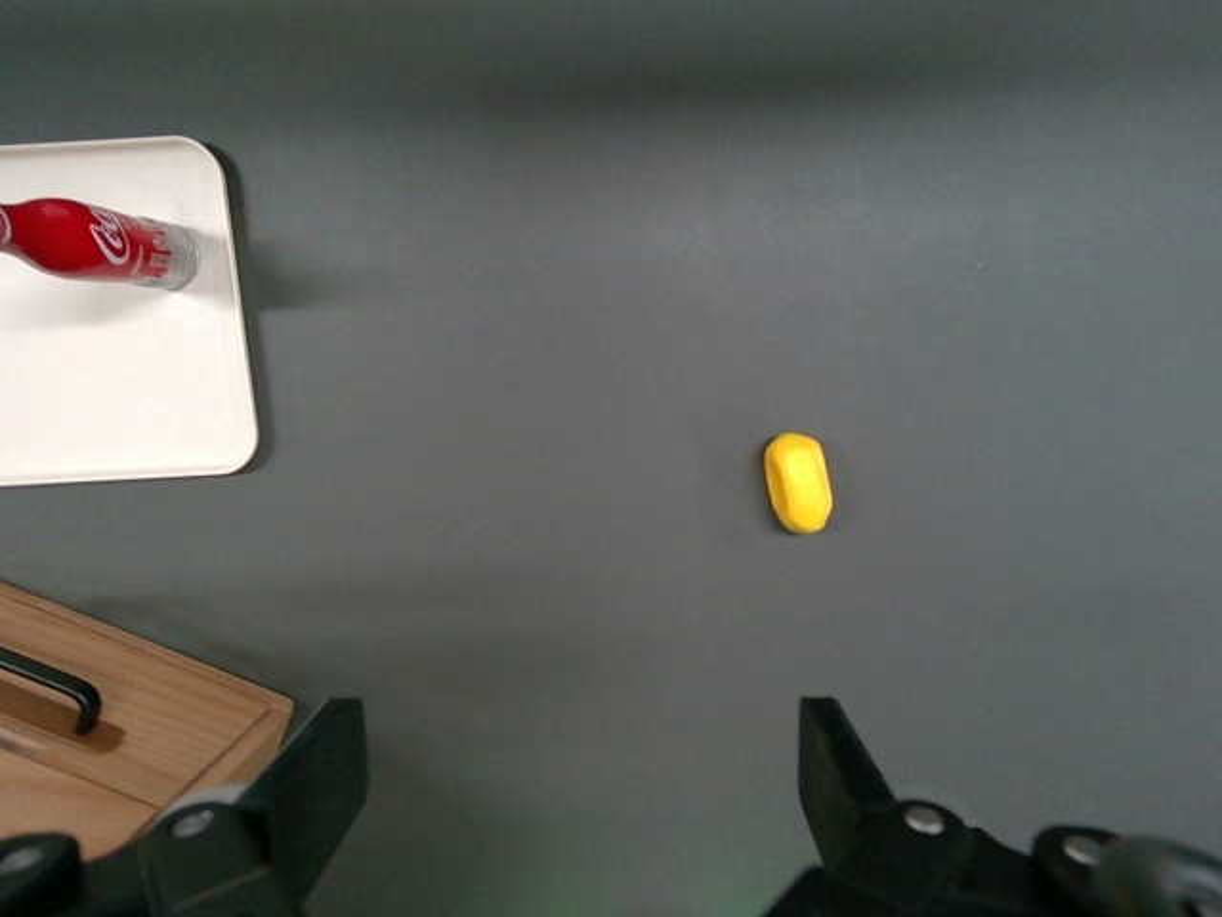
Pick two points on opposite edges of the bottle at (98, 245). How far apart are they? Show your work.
Real size ≈ 4.9 cm
Edge pixels: (94, 279), (103, 207)
Apparent size = √((103 - 94)² + (279 - 207)²) = 73 px
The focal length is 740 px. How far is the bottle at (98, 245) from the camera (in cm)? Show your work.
Distance = focal length × real size / apparent size = 740 × 4.9 / 73 = 49.7 cm
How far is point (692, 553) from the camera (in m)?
0.623
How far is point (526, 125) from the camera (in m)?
0.569
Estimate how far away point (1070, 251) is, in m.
0.584
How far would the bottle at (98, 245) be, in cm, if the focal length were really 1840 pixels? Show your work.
Distance = focal length × real size / apparent size = 1840 × 4.9 / 73 = 123.5 cm
